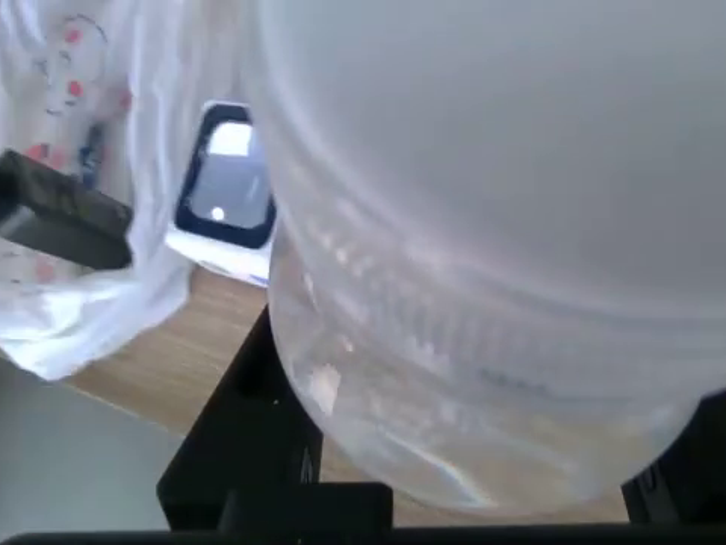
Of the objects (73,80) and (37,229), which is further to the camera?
(73,80)

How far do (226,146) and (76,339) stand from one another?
0.569 feet

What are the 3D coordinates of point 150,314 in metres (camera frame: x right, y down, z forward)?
(-0.157, 0.031, 0.383)

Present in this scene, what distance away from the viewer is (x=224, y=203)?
12.71 inches

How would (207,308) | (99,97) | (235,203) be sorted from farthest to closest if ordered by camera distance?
(99,97), (207,308), (235,203)

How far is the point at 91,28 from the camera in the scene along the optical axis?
44.7 cm

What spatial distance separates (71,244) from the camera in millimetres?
380

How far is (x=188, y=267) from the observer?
38.4 cm

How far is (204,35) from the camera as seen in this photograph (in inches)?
17.41

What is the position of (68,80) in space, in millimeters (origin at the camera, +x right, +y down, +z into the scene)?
(-258, -170, 456)

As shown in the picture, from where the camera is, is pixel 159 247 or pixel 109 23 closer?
pixel 159 247

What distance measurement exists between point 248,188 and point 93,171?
0.24 metres

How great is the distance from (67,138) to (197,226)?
225 mm

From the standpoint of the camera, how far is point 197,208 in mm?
333

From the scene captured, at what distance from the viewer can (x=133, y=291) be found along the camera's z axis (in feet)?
1.18

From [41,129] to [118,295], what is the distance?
0.657ft

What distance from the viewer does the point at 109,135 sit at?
0.49m

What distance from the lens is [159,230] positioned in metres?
0.35

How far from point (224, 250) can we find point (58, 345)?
0.482ft

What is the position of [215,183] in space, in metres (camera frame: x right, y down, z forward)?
(-0.095, -0.058, 0.330)

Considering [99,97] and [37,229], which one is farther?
[99,97]

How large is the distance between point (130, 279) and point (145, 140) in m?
0.18

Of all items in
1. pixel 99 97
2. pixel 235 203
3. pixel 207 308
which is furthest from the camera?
pixel 99 97
